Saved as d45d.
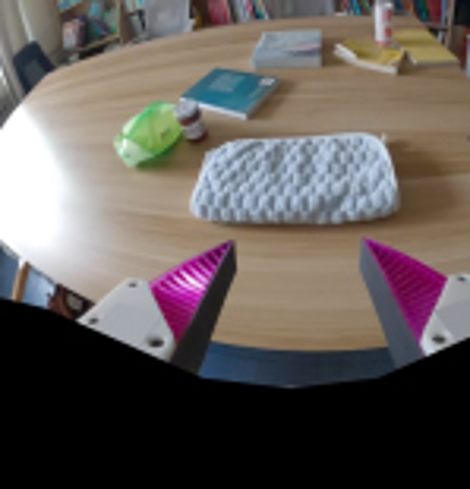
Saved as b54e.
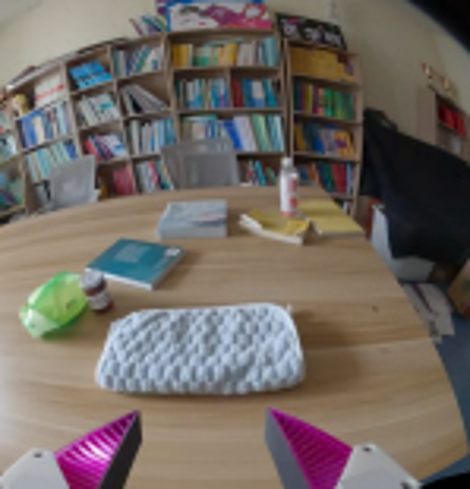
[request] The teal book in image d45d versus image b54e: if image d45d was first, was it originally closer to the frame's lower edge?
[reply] No.
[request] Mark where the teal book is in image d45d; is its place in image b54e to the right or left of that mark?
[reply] Left.
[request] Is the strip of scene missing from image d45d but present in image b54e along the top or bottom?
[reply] Top.
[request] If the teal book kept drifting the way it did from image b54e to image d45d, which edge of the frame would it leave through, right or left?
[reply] Right.
